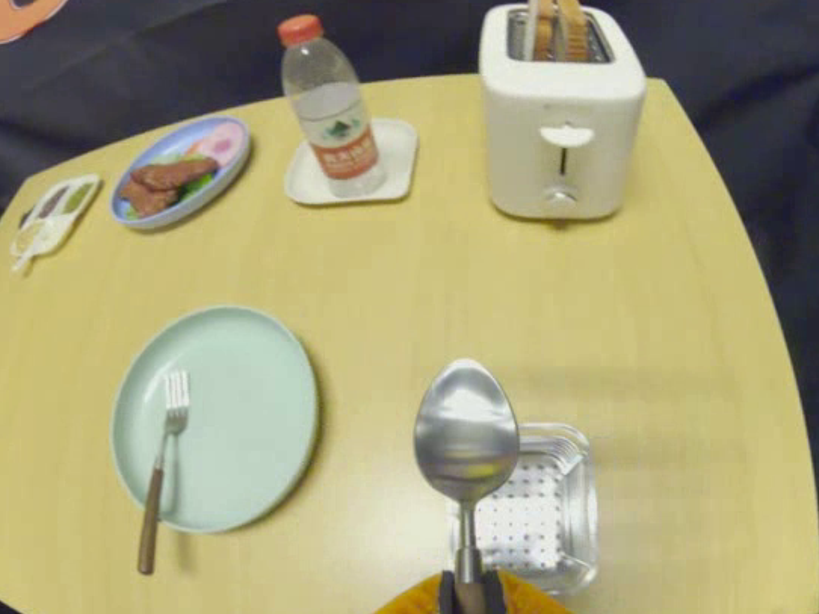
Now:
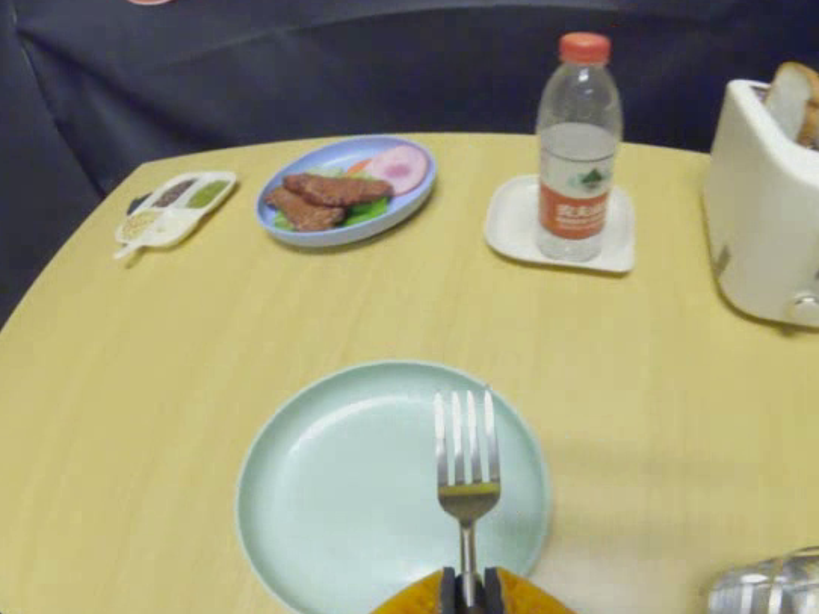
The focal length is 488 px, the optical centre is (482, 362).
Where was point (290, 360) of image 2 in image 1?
[146, 325]
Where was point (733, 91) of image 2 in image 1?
[489, 18]
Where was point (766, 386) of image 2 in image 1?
[536, 282]
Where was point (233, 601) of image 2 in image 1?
[131, 523]
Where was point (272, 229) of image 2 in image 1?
[124, 219]
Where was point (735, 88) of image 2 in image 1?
[491, 15]
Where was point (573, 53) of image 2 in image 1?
[290, 37]
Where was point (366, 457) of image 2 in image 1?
[199, 390]
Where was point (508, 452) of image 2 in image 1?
[295, 368]
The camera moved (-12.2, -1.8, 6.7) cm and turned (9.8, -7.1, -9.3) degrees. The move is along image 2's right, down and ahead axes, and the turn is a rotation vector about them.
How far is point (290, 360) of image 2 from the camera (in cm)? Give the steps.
Same point in image 1: (146, 325)
Lens distortion: too large to triangulate
Estimated depth ≈ 38.4 cm
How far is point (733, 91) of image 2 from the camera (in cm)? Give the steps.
Same point in image 1: (489, 18)
Lens distortion: too large to triangulate
Estimated depth ≈ 33.1 cm
